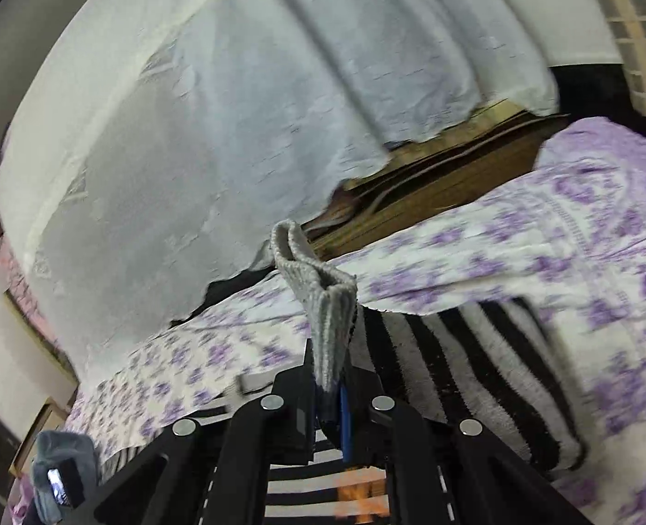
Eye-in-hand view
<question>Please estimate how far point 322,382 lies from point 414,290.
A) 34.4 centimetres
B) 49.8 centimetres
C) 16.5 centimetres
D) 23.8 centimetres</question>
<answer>D</answer>
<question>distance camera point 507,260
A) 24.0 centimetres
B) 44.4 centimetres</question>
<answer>A</answer>
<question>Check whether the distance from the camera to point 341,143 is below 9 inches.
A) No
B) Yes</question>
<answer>A</answer>
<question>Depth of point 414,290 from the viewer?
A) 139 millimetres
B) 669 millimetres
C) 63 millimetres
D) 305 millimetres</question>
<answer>D</answer>
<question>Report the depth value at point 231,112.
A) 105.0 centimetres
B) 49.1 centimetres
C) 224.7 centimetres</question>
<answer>B</answer>
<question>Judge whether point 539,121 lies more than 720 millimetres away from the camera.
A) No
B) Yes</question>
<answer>A</answer>
